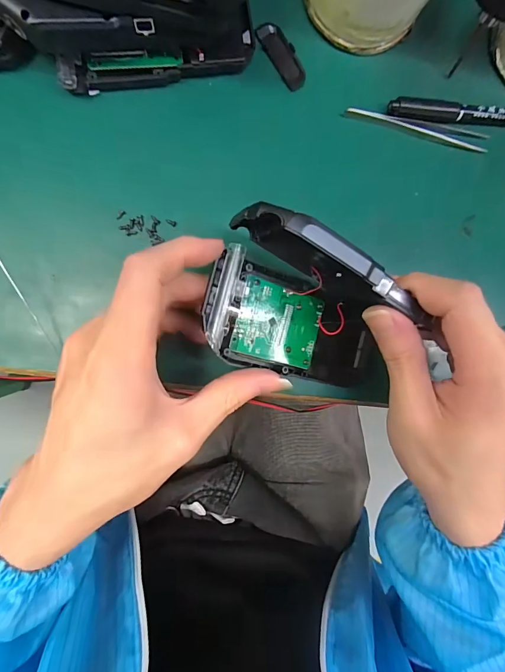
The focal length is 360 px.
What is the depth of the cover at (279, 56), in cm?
23.6
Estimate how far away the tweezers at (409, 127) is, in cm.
24.8
